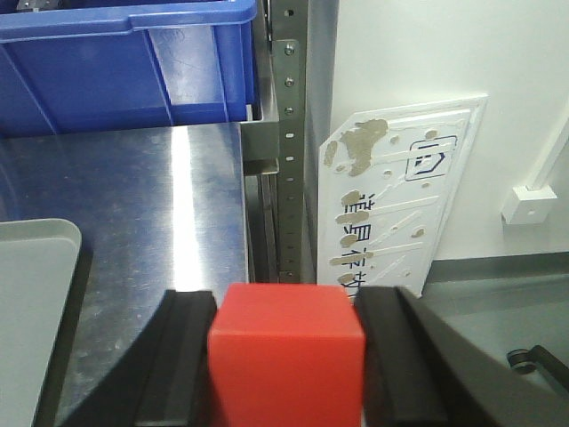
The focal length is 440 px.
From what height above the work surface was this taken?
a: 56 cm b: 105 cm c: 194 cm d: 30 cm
d
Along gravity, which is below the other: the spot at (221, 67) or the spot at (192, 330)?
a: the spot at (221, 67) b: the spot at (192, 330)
a
